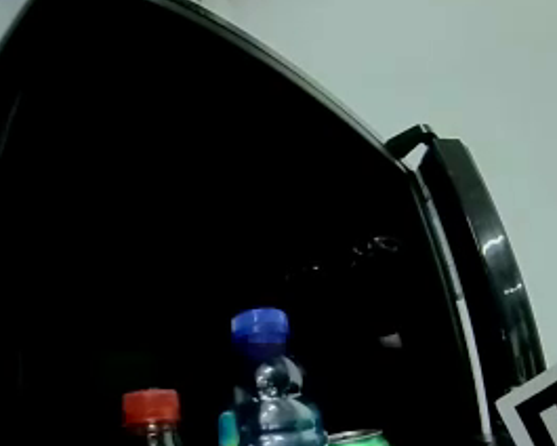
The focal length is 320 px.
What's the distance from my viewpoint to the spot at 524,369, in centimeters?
19.9 cm.
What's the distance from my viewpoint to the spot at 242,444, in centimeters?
14.4 cm.
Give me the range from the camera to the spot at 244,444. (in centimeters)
14.3 cm.
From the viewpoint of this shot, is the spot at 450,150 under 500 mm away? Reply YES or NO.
YES.
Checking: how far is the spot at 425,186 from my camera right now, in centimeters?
31.7 cm.
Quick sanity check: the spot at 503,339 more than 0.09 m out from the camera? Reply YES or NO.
YES.
